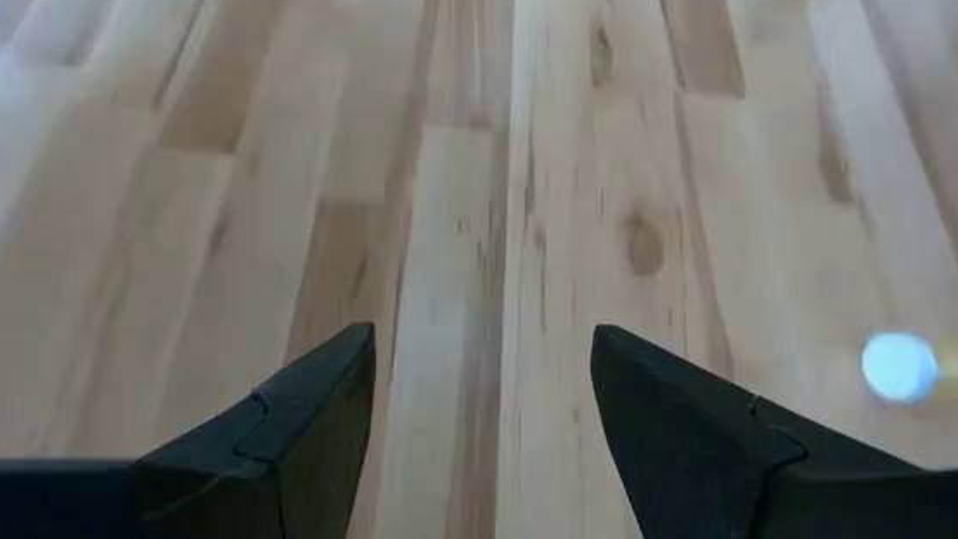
**How far must the end effector move forward until its tips are level with the white cap? Use a full sentence.**
The fingertips would come level with the white cap after a forward move of 10 cm.

**In order to align with the white cap, should the arm translate left or right? Use a full sentence.**
To center on the white cap, the arm must translate right.

